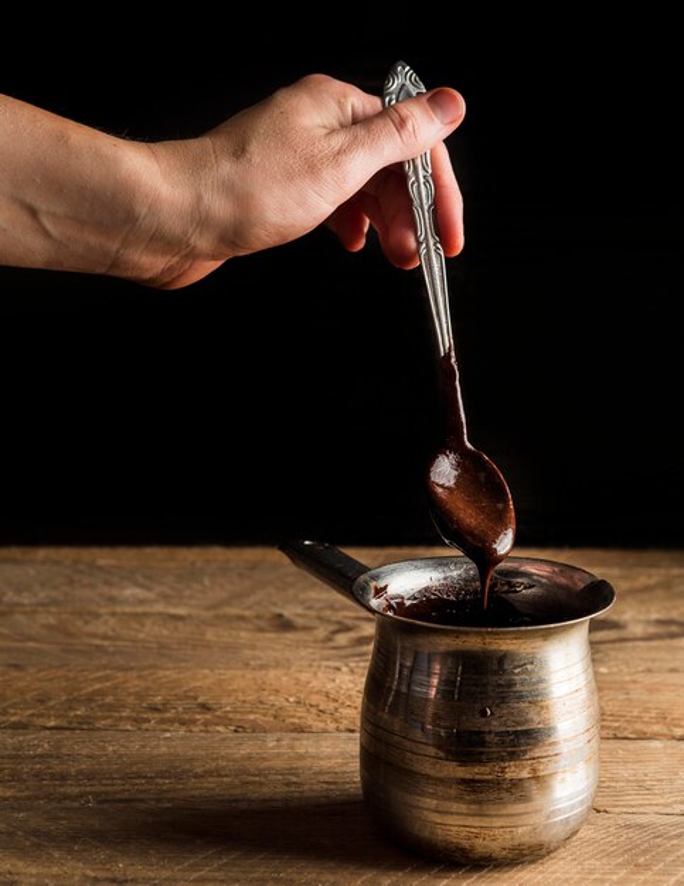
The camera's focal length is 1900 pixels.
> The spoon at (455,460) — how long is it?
close to 210 mm
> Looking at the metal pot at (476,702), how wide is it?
Roughly 107 mm.
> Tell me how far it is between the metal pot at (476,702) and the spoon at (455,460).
It comes to 120 mm.
